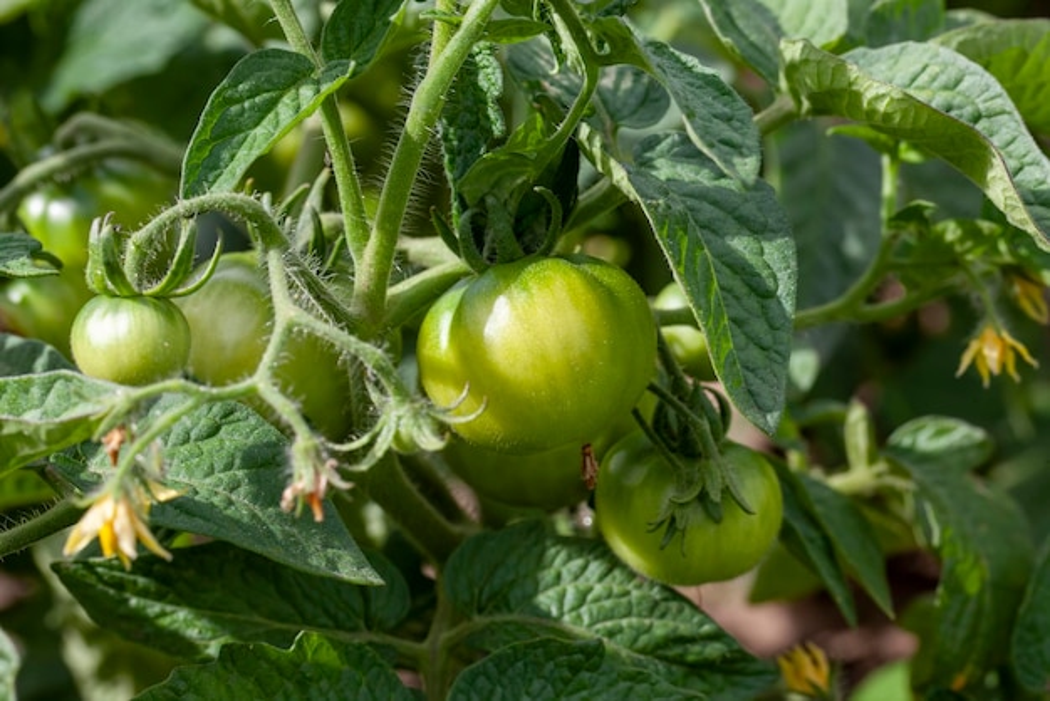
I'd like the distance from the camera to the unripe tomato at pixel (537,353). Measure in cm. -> 49.6 cm.
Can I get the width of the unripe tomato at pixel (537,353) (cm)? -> 5.8 cm.
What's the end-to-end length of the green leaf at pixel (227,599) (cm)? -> 9.2 cm.
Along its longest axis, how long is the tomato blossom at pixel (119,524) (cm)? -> 2.6 cm.
